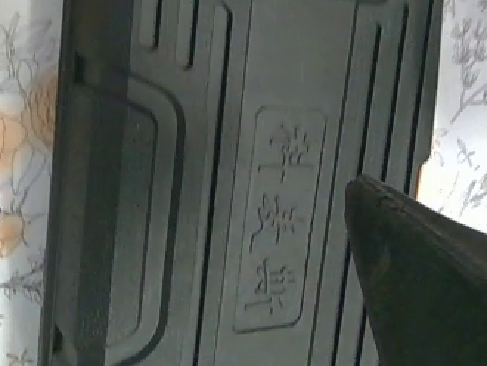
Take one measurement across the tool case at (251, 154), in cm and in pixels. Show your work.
Real span ≈ 13.6 cm
Endpoints: (56, 141), (418, 166)
Span in pixels = sqrt((418 - 56)^2 + (166 - 141)^2) = 363 px
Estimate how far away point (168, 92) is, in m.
0.174
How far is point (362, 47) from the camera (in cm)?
20.1
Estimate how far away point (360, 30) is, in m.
0.200
